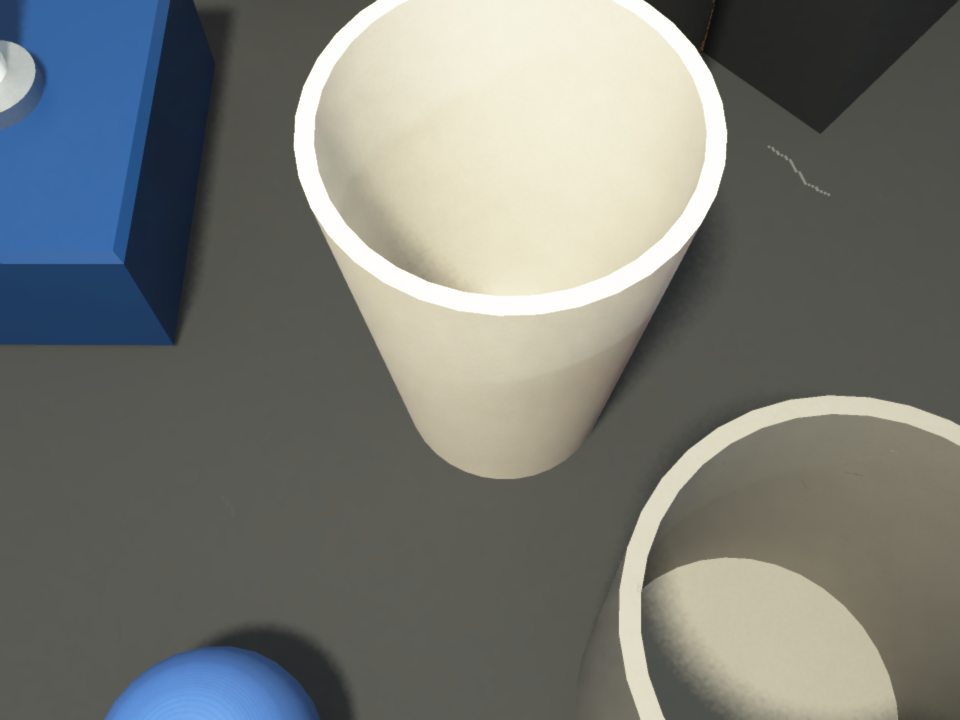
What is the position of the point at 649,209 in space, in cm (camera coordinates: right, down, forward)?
(3.1, -2.8, 19.8)

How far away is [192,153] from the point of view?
27.5cm

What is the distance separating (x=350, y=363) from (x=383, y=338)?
74 mm

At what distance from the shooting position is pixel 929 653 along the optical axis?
0.663ft

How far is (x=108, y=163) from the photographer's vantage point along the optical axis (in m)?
0.234

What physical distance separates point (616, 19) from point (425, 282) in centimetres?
6.0

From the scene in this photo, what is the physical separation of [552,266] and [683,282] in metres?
0.042

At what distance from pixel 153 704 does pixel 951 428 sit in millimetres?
139

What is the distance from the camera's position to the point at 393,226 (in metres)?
0.214

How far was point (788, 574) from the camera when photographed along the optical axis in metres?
0.232

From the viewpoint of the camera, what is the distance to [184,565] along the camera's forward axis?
0.239m

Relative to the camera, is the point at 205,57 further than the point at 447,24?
Yes

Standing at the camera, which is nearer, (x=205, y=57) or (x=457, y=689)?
(x=457, y=689)

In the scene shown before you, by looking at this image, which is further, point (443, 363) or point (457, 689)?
point (457, 689)

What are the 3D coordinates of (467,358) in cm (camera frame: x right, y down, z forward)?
(-0.2, 0.0, 17.1)

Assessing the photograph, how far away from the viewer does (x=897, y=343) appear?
26.0 cm

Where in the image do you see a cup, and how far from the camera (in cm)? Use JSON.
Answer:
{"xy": [508, 204], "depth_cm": 22.9}

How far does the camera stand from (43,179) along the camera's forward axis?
0.232 metres
